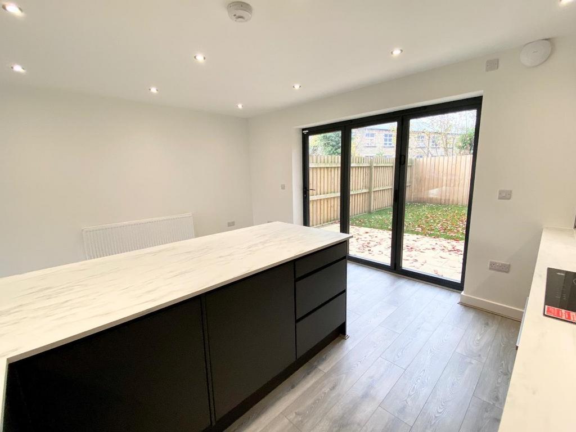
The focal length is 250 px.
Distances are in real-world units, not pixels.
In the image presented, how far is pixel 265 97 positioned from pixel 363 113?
1.42 metres

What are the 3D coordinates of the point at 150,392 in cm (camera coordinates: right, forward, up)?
(-61, 109, -78)

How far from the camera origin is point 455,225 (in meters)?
3.00

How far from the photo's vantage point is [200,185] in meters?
4.37

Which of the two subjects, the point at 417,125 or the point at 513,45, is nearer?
the point at 513,45

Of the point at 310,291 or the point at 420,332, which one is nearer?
the point at 310,291

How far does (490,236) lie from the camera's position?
8.27 ft

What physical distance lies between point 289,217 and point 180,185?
1.96 m

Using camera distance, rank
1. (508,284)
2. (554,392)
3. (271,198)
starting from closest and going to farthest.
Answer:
(554,392) → (508,284) → (271,198)

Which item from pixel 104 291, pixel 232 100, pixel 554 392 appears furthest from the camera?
pixel 232 100

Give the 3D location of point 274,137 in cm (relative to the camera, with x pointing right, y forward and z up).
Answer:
(-25, 451, 144)

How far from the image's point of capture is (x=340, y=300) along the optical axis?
6.89 ft

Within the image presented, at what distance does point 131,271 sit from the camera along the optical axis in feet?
4.54

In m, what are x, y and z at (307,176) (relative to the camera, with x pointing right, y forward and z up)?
(0.36, 4.43, 0.71)

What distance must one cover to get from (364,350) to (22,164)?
4219 mm

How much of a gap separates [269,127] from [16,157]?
3424 millimetres

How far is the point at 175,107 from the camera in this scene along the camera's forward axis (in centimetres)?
392

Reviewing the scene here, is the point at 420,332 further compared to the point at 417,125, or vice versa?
the point at 417,125

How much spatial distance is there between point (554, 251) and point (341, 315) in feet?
5.16

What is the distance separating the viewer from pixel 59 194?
3.11 m

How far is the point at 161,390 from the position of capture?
112 cm

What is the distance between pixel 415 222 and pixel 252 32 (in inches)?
113

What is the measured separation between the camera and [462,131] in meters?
2.76
